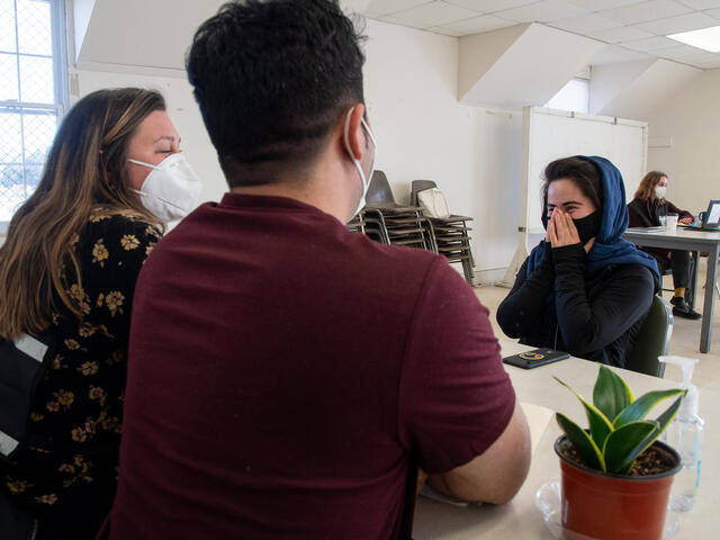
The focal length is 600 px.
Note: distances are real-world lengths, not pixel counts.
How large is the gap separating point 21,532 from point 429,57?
17.0 ft

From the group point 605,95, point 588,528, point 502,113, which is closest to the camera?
point 588,528

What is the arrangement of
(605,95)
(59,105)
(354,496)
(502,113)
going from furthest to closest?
(605,95)
(502,113)
(59,105)
(354,496)

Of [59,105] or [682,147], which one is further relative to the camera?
[682,147]

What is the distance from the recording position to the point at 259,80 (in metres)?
0.67

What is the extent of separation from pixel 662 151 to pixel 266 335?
28.0 ft

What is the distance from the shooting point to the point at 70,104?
3.80 m

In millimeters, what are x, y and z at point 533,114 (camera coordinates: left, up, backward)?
(-1661, 1489, -5707)

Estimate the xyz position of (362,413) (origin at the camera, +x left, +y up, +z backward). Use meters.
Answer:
(0.00, -0.14, -0.58)

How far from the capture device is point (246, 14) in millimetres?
704

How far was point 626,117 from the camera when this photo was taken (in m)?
7.77

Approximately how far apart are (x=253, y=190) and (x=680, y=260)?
16.3 ft

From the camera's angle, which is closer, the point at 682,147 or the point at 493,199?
the point at 493,199

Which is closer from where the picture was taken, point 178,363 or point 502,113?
point 178,363

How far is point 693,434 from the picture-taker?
86 centimetres

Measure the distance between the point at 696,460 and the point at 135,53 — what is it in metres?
3.76

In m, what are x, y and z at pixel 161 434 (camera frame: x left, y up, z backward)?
(0.22, -0.18, -0.66)

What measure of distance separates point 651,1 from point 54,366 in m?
5.13

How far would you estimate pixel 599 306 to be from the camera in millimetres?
1716

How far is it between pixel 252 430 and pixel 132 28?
3.51 meters

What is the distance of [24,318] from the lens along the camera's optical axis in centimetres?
107

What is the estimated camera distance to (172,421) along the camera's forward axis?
2.12ft

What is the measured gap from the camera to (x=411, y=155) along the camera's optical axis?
18.0 ft
